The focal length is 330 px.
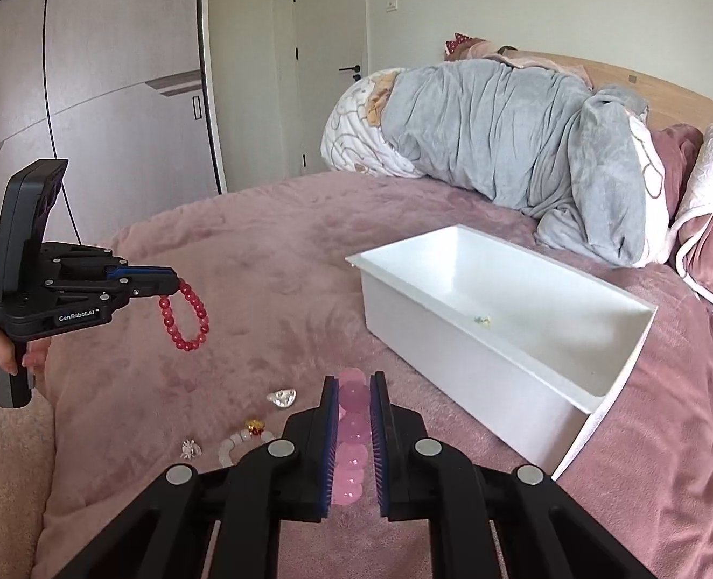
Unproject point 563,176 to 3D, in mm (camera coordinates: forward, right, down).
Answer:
(591, 450, -251)

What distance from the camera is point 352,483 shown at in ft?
0.355

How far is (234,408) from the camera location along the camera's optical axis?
1.001 ft

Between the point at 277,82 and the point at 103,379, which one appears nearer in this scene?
the point at 103,379

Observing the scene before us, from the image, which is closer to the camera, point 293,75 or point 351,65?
point 351,65

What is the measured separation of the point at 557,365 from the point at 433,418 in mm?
165

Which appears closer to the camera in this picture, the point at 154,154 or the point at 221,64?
the point at 154,154

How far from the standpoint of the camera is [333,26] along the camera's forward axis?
68.85 inches

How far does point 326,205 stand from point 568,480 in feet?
2.412

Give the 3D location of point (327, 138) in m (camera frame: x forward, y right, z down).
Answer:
(1.052, -0.098, -0.519)

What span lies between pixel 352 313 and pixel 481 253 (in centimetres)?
18.8

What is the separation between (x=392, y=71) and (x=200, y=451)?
3.861 feet

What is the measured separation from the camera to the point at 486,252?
1.314ft

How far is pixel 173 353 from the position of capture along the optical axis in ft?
1.219

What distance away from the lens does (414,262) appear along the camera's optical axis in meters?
0.423

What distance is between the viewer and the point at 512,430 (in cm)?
22.9

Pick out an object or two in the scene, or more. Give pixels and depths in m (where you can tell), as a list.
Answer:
- white box (496, 356): 0.217 m
- white bead bracelet (228, 445)
- red-gold charm (255, 424): 0.286 m
- clear stone (282, 397)
- pale pink bead bracelet (352, 426)
- red bead bracelet (185, 321)

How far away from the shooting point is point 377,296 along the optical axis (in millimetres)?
352
